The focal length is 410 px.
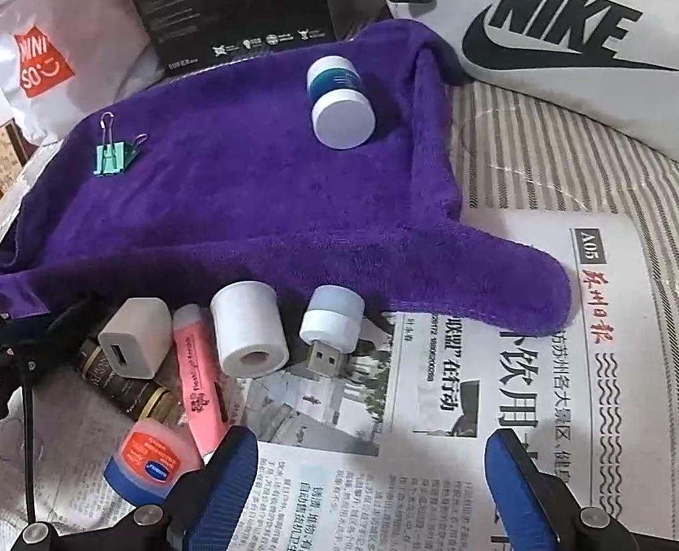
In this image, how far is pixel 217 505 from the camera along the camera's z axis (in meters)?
0.08

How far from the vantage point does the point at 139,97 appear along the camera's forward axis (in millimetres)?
327

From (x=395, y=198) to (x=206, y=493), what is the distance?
0.17m

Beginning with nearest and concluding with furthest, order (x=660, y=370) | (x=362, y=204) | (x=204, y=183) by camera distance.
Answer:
(x=660, y=370) < (x=362, y=204) < (x=204, y=183)

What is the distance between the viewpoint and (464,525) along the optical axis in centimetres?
11.7

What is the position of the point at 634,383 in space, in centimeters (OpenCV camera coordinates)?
(11.4, 3.9, 12.7)

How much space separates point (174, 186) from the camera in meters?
0.27

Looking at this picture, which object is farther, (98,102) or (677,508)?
(98,102)

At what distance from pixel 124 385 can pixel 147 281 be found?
51 mm

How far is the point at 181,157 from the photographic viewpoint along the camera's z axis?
0.954ft

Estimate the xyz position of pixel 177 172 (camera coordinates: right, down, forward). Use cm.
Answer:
(-11.8, -7.7, 27.9)

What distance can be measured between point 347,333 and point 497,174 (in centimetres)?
13.0

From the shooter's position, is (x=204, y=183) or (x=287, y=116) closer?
(x=204, y=183)

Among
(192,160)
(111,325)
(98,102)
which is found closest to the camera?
(111,325)

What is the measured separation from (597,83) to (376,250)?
19.0cm

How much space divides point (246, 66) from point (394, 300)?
246mm

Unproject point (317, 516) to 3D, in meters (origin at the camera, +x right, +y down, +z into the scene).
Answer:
(-0.009, 0.087, 0.132)

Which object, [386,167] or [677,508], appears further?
[386,167]

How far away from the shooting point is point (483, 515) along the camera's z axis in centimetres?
11.8

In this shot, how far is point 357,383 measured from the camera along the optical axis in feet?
0.53

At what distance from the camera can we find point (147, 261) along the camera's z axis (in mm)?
181

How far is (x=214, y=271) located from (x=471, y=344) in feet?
0.37

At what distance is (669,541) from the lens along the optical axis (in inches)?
2.06
